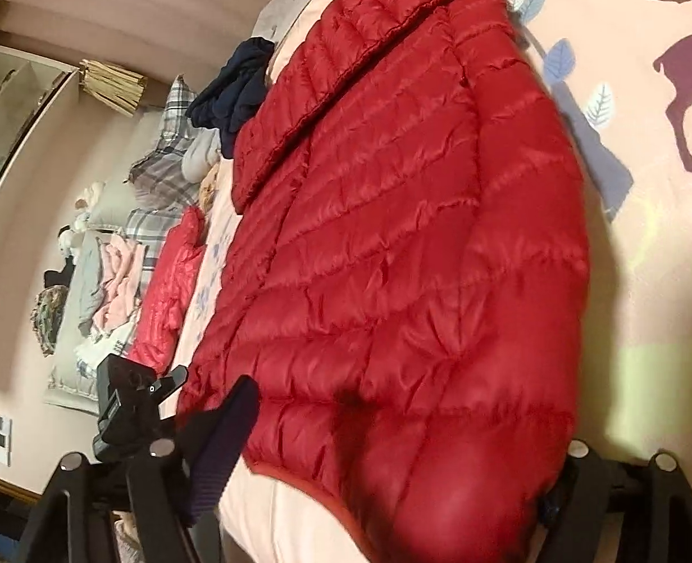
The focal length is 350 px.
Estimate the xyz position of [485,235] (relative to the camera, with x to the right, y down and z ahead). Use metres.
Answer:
(0.040, -0.013, 0.093)

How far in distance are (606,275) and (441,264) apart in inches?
2.11

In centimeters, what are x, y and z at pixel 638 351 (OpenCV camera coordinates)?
(7.7, 1.8, 6.6)

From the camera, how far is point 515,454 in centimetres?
6.1

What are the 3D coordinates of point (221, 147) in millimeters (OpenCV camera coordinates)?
(-348, -369, 867)

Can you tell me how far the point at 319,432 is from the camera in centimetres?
12.7

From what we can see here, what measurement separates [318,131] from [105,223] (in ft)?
4.76

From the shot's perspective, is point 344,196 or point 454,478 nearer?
point 454,478

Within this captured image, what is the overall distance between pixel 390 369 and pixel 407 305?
0.02m

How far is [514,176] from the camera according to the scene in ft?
0.31

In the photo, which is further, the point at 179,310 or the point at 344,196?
the point at 179,310

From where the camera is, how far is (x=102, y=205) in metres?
1.25

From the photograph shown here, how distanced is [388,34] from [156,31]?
5.441ft

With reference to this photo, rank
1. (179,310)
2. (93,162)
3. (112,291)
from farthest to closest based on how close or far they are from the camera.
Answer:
(93,162)
(112,291)
(179,310)

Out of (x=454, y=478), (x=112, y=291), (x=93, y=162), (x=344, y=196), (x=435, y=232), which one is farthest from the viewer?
(x=93, y=162)

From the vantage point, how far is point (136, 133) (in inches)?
56.93

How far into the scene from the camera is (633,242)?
0.07 m

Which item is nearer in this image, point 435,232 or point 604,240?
point 604,240

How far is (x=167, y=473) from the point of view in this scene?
65mm

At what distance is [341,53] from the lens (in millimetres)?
253

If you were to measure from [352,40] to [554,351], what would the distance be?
287 mm

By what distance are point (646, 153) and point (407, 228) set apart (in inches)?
3.85

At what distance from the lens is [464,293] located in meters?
0.09
